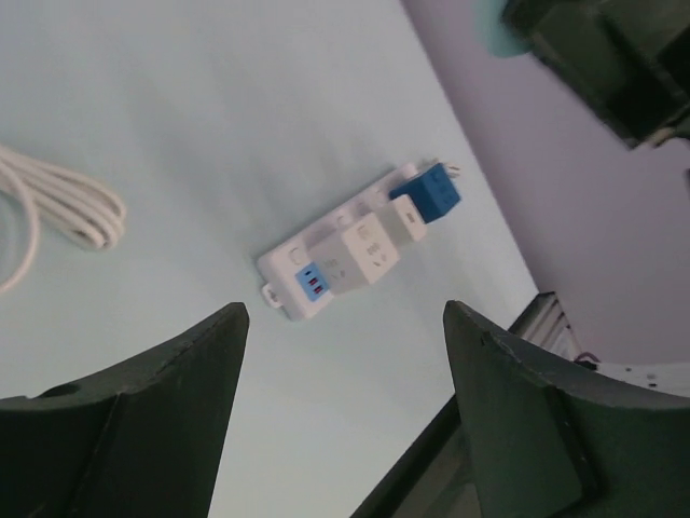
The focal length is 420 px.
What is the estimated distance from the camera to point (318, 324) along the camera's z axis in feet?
1.525

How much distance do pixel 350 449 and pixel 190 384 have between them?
388mm

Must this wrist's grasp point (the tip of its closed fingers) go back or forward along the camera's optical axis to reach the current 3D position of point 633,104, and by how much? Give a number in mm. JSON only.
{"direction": "forward", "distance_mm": 23}

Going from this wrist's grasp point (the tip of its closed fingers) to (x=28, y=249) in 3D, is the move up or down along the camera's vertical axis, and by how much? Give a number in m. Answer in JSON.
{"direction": "up", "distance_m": 0.027}

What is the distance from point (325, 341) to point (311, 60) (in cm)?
38.3

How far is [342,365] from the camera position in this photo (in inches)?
18.50

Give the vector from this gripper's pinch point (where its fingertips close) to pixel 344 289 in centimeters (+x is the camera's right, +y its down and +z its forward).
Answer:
(-0.3, 1.1, 29.2)

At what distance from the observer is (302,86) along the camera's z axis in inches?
21.73

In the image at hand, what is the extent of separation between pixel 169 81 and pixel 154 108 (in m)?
0.040

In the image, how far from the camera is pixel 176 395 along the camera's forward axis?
0.301ft

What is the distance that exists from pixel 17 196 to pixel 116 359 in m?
0.139

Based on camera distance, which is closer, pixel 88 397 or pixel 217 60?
pixel 88 397

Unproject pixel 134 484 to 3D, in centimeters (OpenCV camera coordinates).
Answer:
(-3.8, 4.0, 7.5)

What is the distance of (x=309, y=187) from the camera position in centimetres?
51.2

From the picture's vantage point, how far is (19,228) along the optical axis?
0.314 m

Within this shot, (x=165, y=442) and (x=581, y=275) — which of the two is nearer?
(x=165, y=442)

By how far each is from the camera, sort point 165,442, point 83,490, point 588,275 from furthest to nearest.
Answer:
point 588,275 → point 165,442 → point 83,490

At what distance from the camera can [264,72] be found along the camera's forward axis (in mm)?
515

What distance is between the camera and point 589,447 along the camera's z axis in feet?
0.198

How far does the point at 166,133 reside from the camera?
410 mm

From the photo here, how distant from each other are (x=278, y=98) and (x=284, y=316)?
0.272 meters

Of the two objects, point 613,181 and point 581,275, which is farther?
point 581,275

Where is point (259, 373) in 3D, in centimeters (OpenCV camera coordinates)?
(-8.6, 10.7, 40.4)

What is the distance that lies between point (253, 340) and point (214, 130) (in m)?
0.225

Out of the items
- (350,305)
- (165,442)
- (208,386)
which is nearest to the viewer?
(165,442)

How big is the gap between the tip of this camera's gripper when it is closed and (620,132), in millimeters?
145

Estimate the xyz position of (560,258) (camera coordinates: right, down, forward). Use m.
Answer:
(0.411, -0.008, 0.815)
